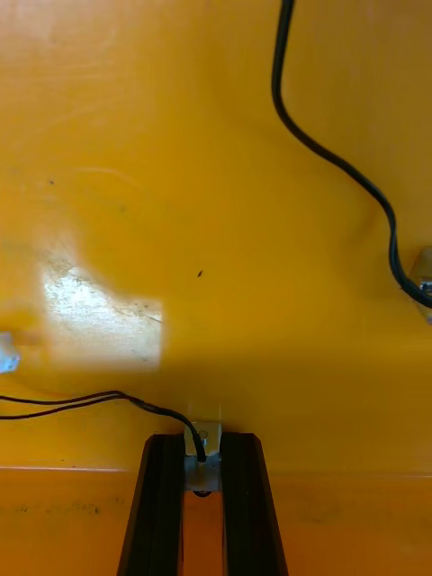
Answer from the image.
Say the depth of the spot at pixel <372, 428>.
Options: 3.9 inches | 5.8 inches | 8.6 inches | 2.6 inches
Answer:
3.9 inches
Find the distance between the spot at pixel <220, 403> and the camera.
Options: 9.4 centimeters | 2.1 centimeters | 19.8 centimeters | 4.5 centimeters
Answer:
9.4 centimeters
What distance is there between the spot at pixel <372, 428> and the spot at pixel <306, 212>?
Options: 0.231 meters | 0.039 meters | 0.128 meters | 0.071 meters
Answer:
0.071 meters
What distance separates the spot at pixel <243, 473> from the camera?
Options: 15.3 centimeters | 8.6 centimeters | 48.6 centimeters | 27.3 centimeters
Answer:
8.6 centimeters
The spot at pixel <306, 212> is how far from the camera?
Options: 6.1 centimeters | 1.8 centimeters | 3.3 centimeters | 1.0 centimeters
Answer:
6.1 centimeters
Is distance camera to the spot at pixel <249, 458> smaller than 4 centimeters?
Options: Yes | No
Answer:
No
